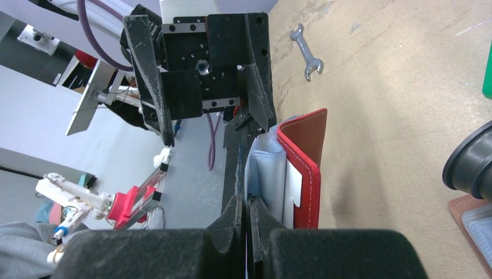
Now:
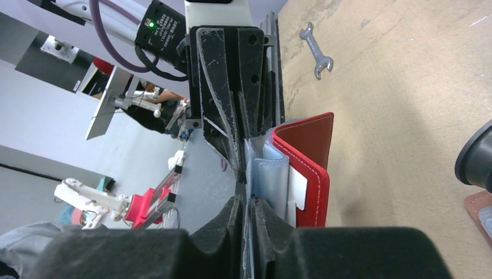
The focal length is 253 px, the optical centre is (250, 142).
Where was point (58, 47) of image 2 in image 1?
[37, 38]
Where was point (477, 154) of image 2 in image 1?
[464, 161]
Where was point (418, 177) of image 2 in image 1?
[404, 180]
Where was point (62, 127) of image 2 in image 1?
[40, 121]
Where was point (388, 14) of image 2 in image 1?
[378, 20]
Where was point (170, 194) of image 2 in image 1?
[155, 192]
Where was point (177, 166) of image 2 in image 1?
[162, 164]
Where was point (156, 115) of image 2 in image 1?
[141, 111]
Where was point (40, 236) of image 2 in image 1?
[14, 236]
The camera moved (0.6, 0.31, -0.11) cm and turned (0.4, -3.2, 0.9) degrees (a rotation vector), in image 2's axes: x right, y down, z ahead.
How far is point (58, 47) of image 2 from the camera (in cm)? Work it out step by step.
Same point in image 1: (37, 38)
Lens distortion: small
Without the rotation = (37, 38) rotated by (-0.4, 3.2, -0.9) degrees = (59, 48)
Shift in x = 59 − 58 = 1 px, too small to triangulate
Depth ≈ 110.1 cm
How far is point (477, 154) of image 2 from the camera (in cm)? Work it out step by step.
Same point in image 1: (464, 161)
Lens distortion: small
Without the rotation = (464, 161) rotated by (-0.4, 3.2, -0.9) degrees = (490, 160)
Shift in x = 490 − 477 = 13 px
Pixels from centre = 490 − 250 = 240 px
Depth = (focal length × move right − pixels from centre × move ahead) / shift = (253 × 0.6 − 240 × (-0.11)) / 13 = (151.8 − (-26.4)) / 13 = 178.2 / 13 = 13.7 cm
